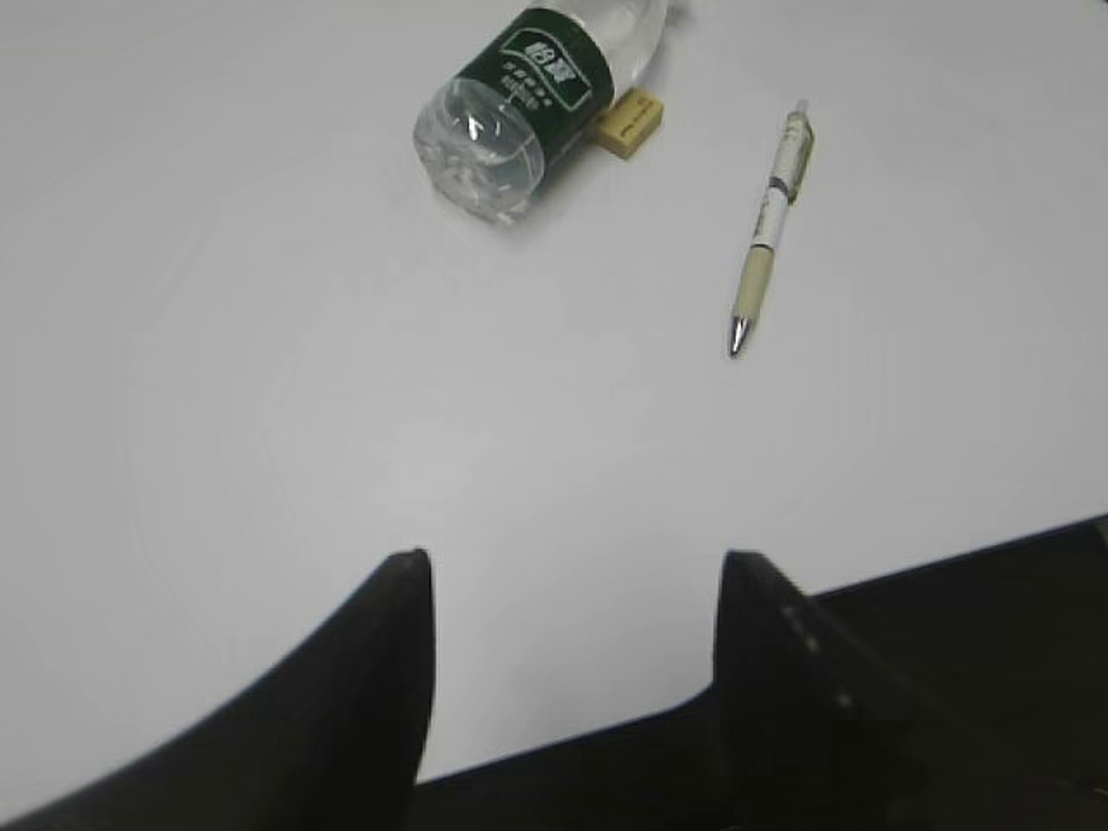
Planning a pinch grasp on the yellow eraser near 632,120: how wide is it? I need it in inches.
0.8 inches.
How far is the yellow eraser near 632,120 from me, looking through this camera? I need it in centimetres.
41.0 centimetres.
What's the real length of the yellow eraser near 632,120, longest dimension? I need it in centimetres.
3.5 centimetres.
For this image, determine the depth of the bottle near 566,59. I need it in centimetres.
37.1 centimetres.
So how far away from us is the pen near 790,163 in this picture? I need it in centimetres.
40.2 centimetres.
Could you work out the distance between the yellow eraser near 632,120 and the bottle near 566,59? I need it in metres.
0.052 metres.
